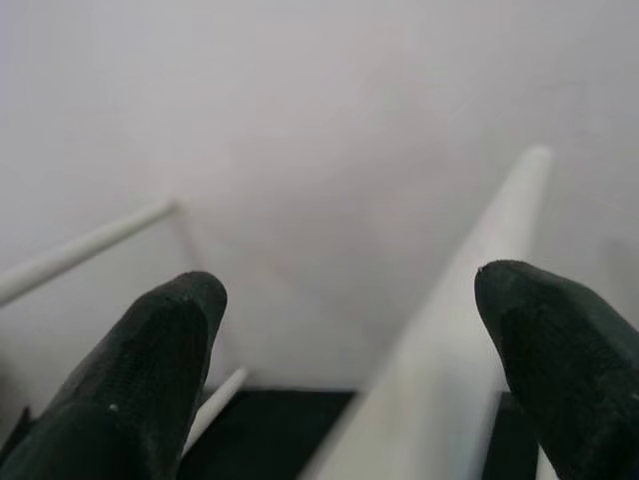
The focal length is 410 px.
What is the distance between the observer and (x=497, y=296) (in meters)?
0.09

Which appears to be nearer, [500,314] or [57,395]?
[57,395]

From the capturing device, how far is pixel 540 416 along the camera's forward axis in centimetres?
7.4

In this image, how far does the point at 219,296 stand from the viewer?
9.9 centimetres

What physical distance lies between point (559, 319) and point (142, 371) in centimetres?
7.0

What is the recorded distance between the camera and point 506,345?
0.280 feet

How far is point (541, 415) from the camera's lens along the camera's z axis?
0.242ft

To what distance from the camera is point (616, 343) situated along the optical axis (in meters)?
0.06

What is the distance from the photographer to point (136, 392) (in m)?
0.06

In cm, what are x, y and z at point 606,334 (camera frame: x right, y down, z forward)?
(4.5, 1.5, 6.4)

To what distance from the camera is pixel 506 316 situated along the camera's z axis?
0.280 feet

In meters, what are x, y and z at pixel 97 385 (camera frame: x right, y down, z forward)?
(-0.033, 0.022, 0.060)

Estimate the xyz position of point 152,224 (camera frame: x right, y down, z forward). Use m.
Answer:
(-0.250, -0.021, 0.609)

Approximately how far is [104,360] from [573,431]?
0.07 m

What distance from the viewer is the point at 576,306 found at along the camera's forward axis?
7.1cm

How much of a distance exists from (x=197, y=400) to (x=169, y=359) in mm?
15

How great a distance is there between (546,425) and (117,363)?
0.07m

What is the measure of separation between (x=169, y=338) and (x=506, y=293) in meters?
0.07

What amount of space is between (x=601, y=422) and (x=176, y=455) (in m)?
0.07
